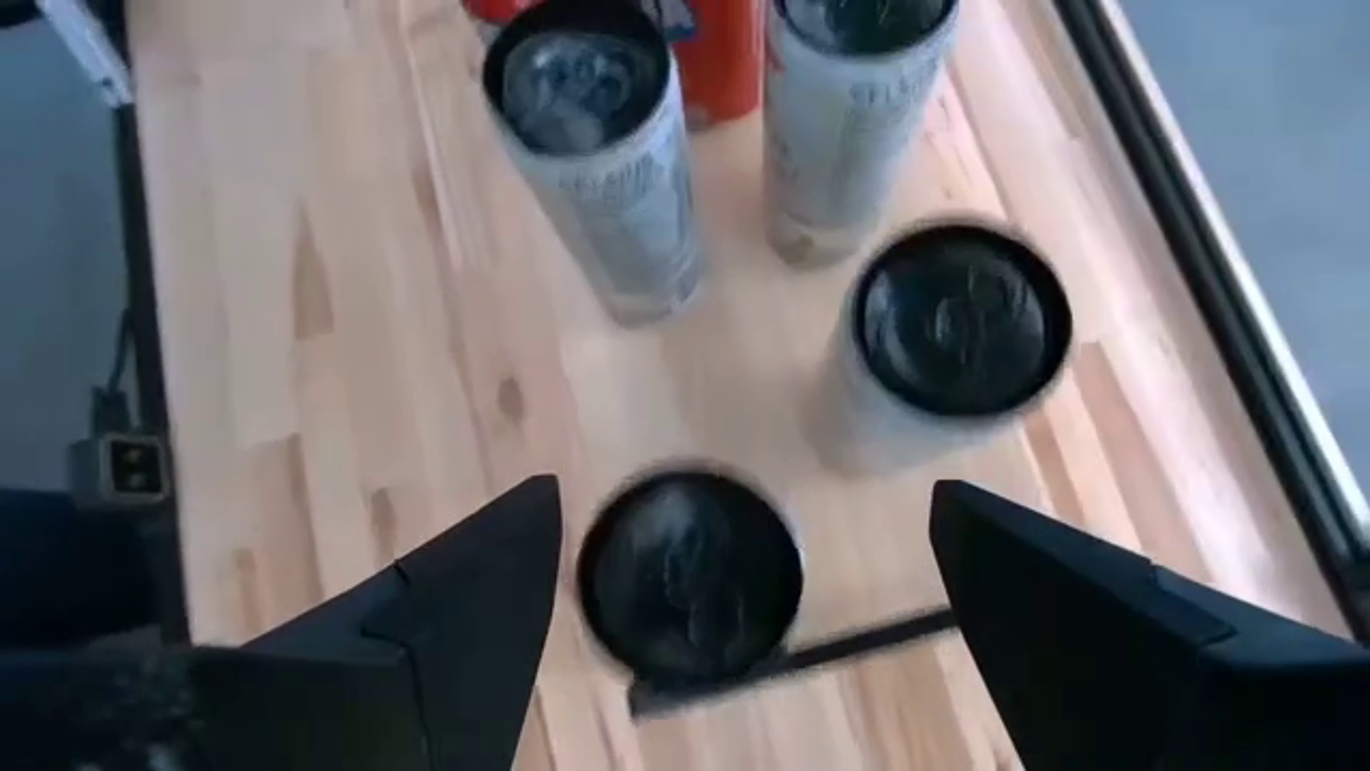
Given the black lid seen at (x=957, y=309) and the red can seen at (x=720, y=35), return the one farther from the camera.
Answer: red can
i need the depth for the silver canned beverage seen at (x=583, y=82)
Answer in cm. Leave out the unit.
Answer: 19.7
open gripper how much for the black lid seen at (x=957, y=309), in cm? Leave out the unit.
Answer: 5.2
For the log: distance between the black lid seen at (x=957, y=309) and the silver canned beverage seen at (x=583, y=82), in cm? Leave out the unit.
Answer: 12.2
